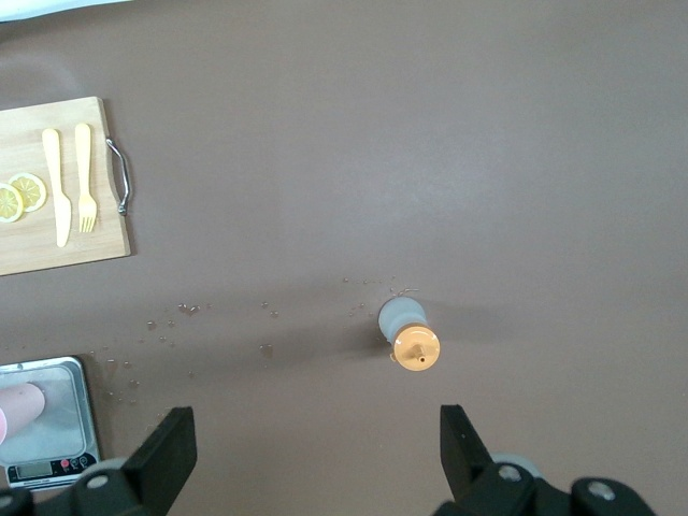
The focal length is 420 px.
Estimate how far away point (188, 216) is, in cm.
63.5
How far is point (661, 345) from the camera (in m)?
0.629
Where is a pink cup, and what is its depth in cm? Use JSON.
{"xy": [23, 402], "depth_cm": 57.6}
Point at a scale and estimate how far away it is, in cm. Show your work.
Position in the image: (51, 452)
Opposite edges: (36, 361), (53, 487)
Apparent size = sqrt((53 - 36)**2 + (487 - 361)**2) = 127 px
Real size ~ 20.1 cm
Depth = focal length * real size / apparent size = 420 * 20.1 / 127 = 66.5 cm
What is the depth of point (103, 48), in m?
0.621
